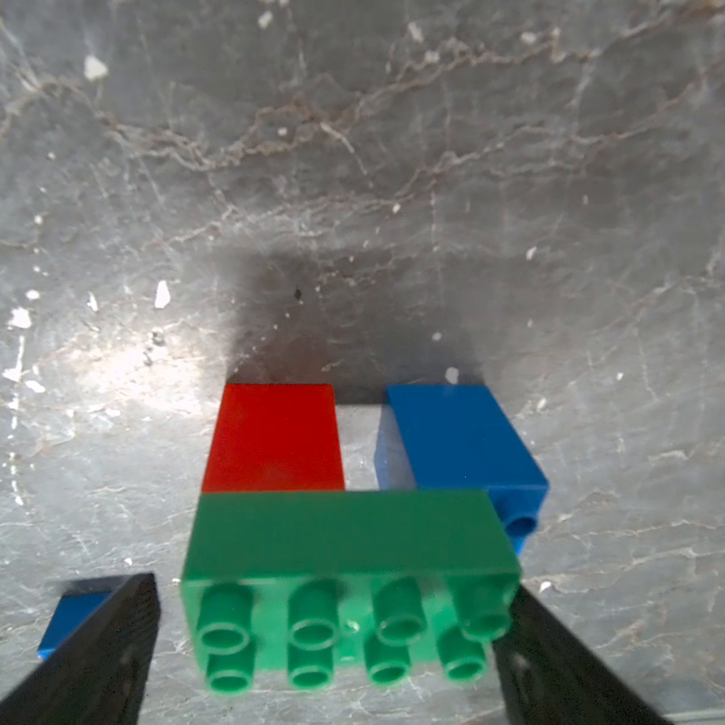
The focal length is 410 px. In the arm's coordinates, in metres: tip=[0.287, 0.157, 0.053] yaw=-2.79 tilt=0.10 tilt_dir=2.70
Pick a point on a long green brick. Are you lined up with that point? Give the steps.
Long green brick: pixel (353, 566)
Spot straight below the gripper: (333, 595)
Offset right in the picture ≈ 0.003 m
Offset up in the picture ≈ 0.025 m
Picture right, in the arm's axes = (cos(yaw), sin(yaw)) = (cos(-2.79), sin(-2.79)) = (-0.939, -0.344)
Picture up, in the arm's axes = (-sin(yaw), cos(yaw)) = (0.344, -0.939)
Move = offset right × picture right + offset up × picture up = 0.003 × (-0.939, -0.344) + 0.025 × (0.344, -0.939) = (0.006, -0.025) m
Goal = tip + move = (0.287, 0.157) + (0.006, -0.025) = (0.293, 0.132) m
Distance to move = √(0.006² + (-0.025)²) = 0.026 m
Lined up (within 0.02 m)? 0.026 ≥ 0.02, so no
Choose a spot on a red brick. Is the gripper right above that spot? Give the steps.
Red brick: pixel (273, 439)
Spot straight below the gripper: (333, 595)
Offset right in the picture ≈ -0.015 m
Offset up in the picture ≈ 0.024 m
Picture right, in the arm's axes = (cos(yaw), sin(yaw)) = (cos(-2.79), sin(-2.79)) = (-0.939, -0.344)
Picture up, in the arm's axes = (-sin(yaw), cos(yaw)) = (0.344, -0.939)
Move = offset right × picture right + offset up × picture up = -0.015 × (-0.939, -0.344) + 0.024 × (0.344, -0.939) = (0.022, -0.017) m
Goal = tip + move = (0.287, 0.157) + (0.022, -0.017) = (0.309, 0.140) m
Distance to move = √(0.022² + (-0.017)²) = 0.028 m
Lined up (within 0.02 m)? 0.028 ≥ 0.02, so no
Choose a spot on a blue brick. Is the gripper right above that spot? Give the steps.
Blue brick: pixel (462, 439)
Spot straight below the gripper: (333, 595)
Offset right in the picture ≈ 0.035 m
Offset up in the picture ≈ 0.022 m
Picture right, in the arm's axes = (cos(yaw), sin(yaw)) = (cos(-2.79), sin(-2.79)) = (-0.939, -0.344)
Picture up, in the arm's axes = (-sin(yaw), cos(yaw)) = (0.344, -0.939)
Move = offset right × picture right + offset up × picture up = 0.035 × (-0.939, -0.344) + 0.022 × (0.344, -0.939) = (-0.025, -0.033) m
Goal = tip + move = (0.287, 0.157) + (-0.025, -0.033) = (0.262, 0.124) m
Distance to move = √((-0.025)² + (-0.033)²) = 0.041 m
Lined up (within 0.02 m)? 0.041 ≥ 0.02, so no
